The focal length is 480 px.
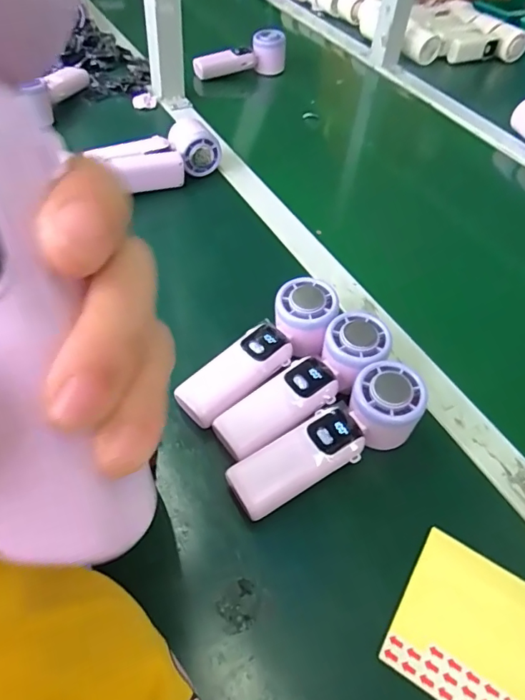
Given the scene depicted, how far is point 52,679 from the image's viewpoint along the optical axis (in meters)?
0.19

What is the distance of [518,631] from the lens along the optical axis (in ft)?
1.06

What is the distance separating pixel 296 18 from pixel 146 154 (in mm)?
808

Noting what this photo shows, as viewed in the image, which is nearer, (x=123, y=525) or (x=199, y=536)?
(x=123, y=525)

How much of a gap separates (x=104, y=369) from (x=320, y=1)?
1.28 meters

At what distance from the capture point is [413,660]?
1.010 feet

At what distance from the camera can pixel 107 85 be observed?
792 mm

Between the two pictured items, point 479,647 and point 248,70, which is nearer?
point 479,647

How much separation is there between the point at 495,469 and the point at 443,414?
0.06 m

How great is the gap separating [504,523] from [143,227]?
50.7 centimetres

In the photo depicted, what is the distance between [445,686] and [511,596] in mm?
78

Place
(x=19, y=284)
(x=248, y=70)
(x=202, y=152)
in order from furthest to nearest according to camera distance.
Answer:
1. (x=248, y=70)
2. (x=202, y=152)
3. (x=19, y=284)

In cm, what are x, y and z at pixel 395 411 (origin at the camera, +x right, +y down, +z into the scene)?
(10.0, 4.6, 36.6)

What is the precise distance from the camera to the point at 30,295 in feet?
0.32

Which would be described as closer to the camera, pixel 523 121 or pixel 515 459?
pixel 515 459

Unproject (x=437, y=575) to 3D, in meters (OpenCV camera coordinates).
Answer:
(0.127, 0.164, 0.353)

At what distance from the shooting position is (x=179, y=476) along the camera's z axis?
379 mm

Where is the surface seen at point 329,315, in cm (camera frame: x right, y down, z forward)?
(5.9, -3.0, 42.5)

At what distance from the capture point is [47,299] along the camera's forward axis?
0.10 meters

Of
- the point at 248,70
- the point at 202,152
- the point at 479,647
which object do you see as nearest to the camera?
the point at 479,647

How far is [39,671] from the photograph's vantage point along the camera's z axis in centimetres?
19.1

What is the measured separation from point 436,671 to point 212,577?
15.4 cm

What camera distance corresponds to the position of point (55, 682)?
19.3cm
